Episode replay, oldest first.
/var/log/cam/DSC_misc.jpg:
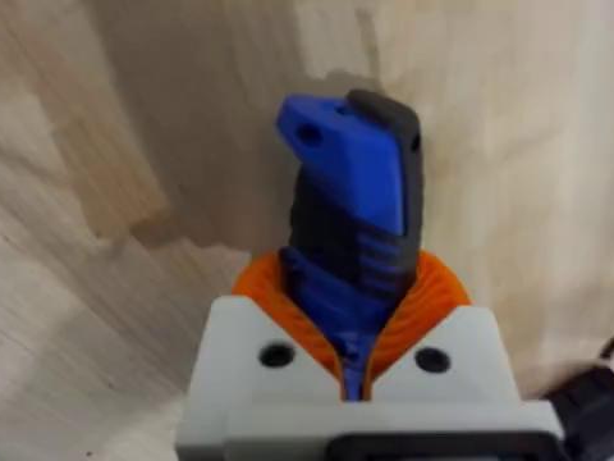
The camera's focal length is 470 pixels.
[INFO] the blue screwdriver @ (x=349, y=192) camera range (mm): 143
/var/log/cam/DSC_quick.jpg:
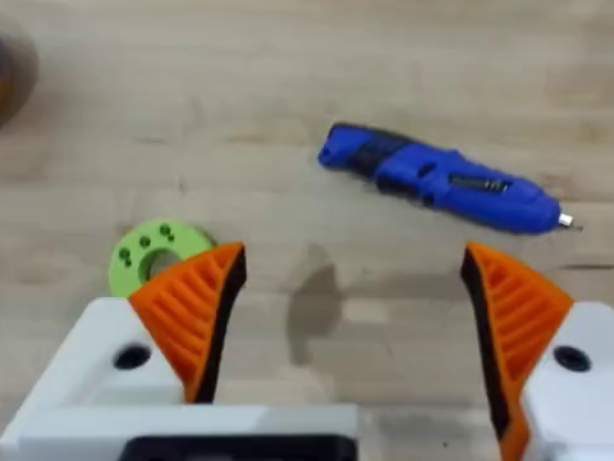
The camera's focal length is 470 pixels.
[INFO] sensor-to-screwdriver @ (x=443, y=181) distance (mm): 372
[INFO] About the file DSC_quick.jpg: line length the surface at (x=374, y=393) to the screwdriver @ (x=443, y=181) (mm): 185
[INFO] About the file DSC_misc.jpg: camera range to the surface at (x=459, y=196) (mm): 230
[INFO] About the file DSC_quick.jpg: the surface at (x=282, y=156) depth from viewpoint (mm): 429
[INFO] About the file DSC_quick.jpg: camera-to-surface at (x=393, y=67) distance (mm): 439
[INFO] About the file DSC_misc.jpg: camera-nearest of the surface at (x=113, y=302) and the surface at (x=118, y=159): surface at (x=118, y=159)
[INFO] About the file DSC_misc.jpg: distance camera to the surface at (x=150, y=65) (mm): 141
